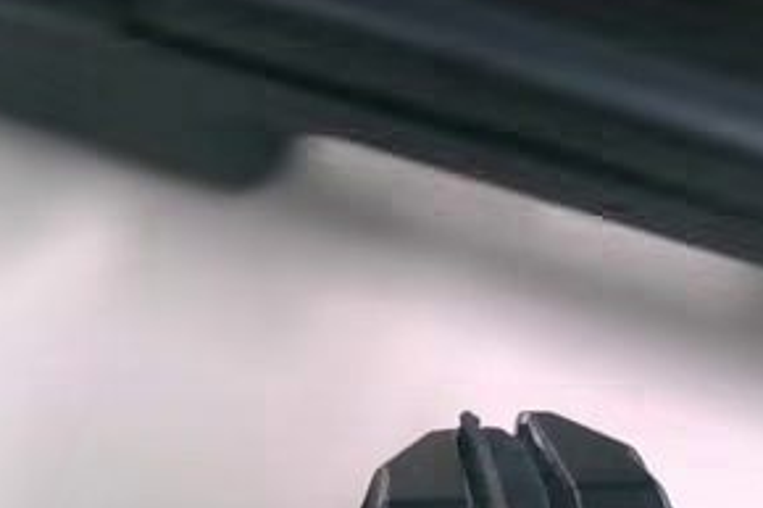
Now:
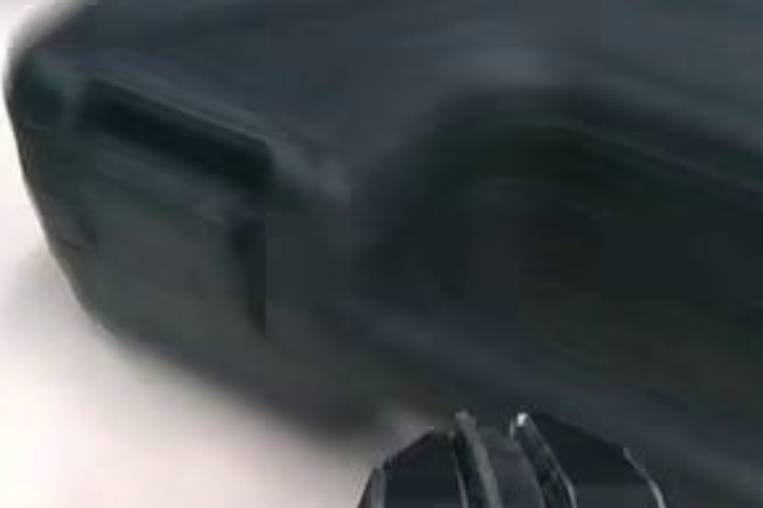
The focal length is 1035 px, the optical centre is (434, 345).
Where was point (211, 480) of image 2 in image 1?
[92, 233]
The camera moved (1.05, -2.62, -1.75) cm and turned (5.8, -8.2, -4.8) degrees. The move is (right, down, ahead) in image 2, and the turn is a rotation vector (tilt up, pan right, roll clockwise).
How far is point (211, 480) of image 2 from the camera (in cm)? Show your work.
Match in image 1: (92, 233)
Lens distortion: small
With the camera's turn undone = (92, 233) rotated by (-5.8, 8.2, 4.8) degrees = (257, 319)
Parallax in y = 319 - 480 = -161 px
Pixels from centre = 319 - 345 = -26 px
Depth = (focal length * move down - pixels from centre * move ahead) / parallax = (1035 * (-2.62) - (-26) * (-1.75)) / (-161) = (-2711.7 - 45.5) / (-161) = -2757.2 / (-161) = 17.1 cm
